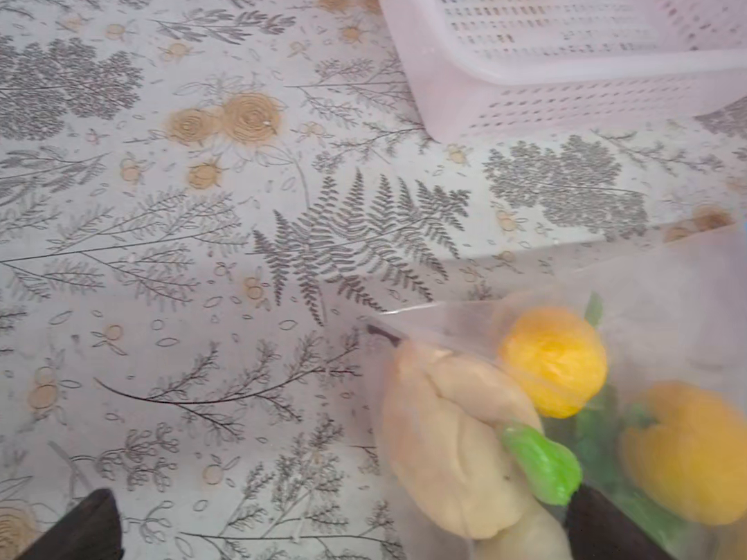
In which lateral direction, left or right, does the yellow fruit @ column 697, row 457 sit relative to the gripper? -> right
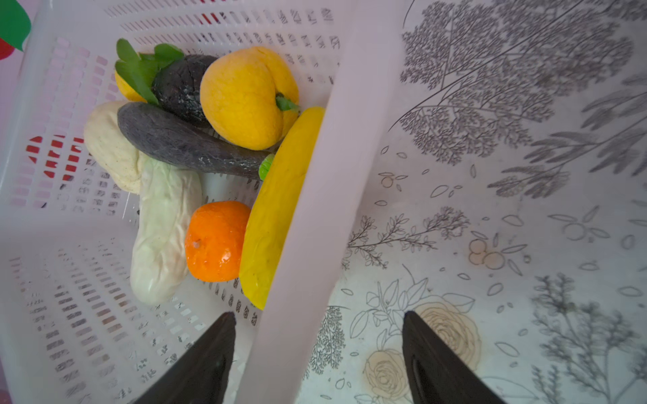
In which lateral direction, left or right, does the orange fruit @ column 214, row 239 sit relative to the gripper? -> left
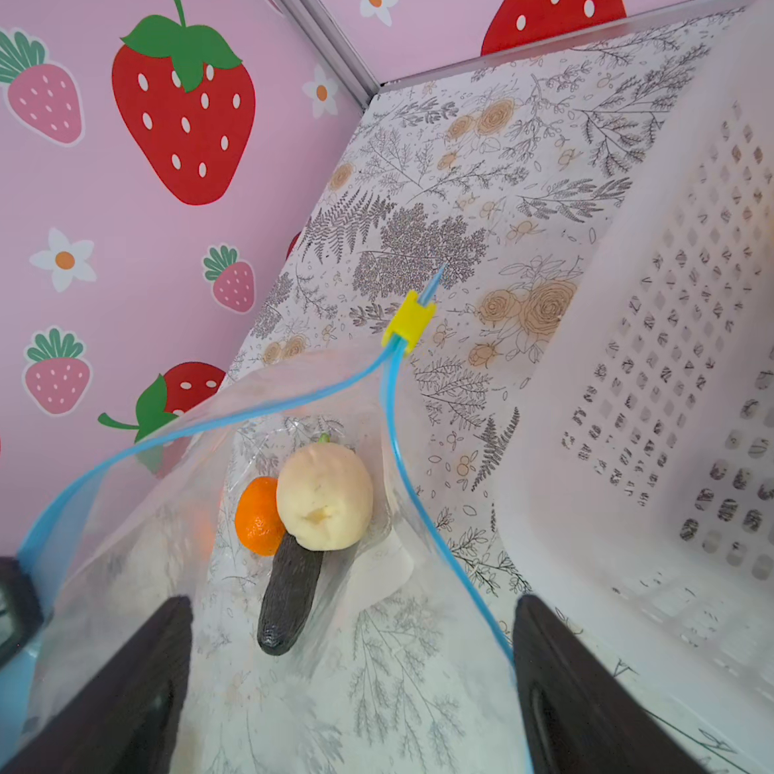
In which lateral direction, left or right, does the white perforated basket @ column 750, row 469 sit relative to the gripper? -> right
